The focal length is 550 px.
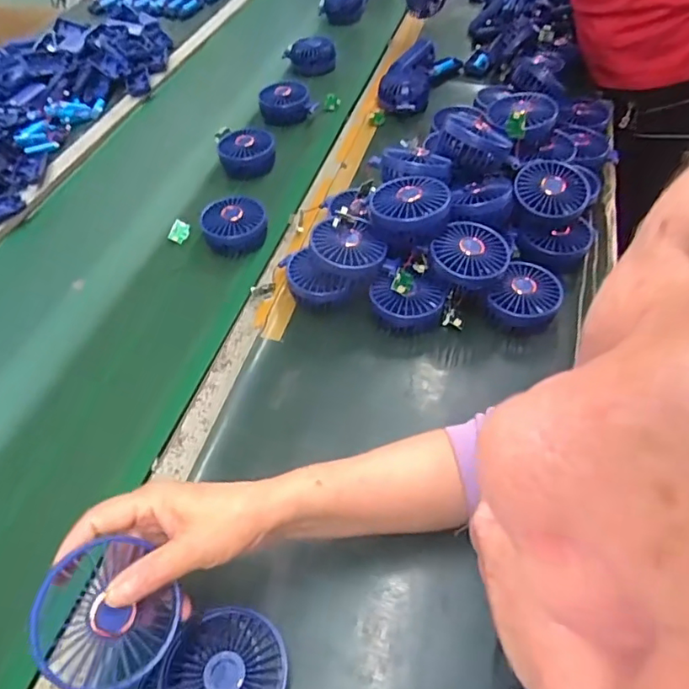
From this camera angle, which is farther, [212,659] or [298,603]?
[298,603]

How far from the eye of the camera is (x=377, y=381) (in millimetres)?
618

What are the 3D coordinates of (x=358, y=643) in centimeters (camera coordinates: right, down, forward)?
(1.1, 24.1, 44.4)

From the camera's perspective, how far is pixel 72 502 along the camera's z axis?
674 mm

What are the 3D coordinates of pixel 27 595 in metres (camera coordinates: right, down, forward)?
(-0.352, 0.279, 0.613)

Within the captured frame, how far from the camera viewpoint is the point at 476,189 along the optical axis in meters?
0.669

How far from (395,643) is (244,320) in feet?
1.243

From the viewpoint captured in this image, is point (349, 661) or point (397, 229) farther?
point (397, 229)

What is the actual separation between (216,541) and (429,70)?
2.995 ft

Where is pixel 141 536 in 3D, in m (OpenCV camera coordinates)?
(-0.137, 0.129, 0.371)

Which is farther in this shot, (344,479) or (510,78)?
(510,78)

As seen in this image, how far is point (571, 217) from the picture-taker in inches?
26.08

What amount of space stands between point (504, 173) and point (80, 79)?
2.610 feet

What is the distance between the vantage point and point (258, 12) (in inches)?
58.50

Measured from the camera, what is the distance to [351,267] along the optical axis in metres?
0.598

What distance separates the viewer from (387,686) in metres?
0.426

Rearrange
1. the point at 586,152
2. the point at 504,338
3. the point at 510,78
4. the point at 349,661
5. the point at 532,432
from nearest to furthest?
the point at 532,432 → the point at 349,661 → the point at 504,338 → the point at 586,152 → the point at 510,78

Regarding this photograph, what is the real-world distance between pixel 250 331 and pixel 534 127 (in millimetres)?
439

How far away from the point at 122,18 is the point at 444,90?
71.4 cm

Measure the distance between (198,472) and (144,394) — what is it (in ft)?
0.776

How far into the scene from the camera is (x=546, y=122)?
0.706m

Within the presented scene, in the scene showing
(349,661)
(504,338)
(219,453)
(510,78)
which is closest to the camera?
(349,661)

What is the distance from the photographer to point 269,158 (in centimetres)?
83.4
